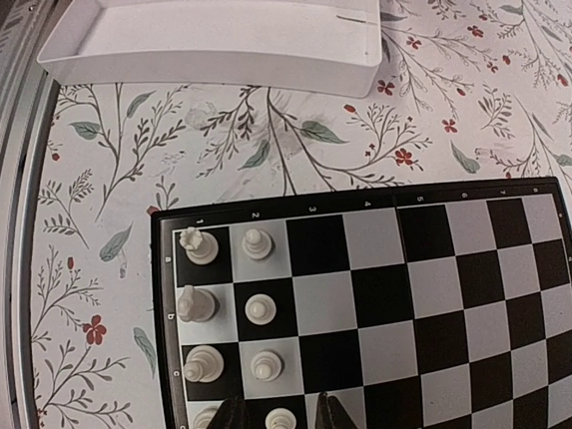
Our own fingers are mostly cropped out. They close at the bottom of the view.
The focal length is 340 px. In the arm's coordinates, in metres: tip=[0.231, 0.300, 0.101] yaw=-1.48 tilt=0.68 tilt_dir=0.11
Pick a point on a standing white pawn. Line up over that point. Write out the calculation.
Standing white pawn: pixel (279, 426)
Where the gripper would land: (281, 373)
Offset right in the image ≈ -0.002 m
Offset up in the image ≈ -0.024 m
Image right, in the arm's axes = (cos(yaw), sin(yaw)) = (cos(-1.48), sin(-1.48)) = (0.091, -0.996)
Image up, in the arm's axes = (-sin(yaw), cos(yaw)) = (0.996, 0.091)
Move = offset right × image right + offset up × image up = -0.002 × (0.091, -0.996) + (-0.024) × (0.996, 0.091) = (-0.024, 0.000) m
Target = tip + move = (0.231, 0.300) + (-0.024, 0.000) = (0.207, 0.300) m
Length of the move = √((-0.024)² + 0.000²) = 0.024 m
Lined up to begin with (within 0.02 m)? 0.024 ≥ 0.02, so no
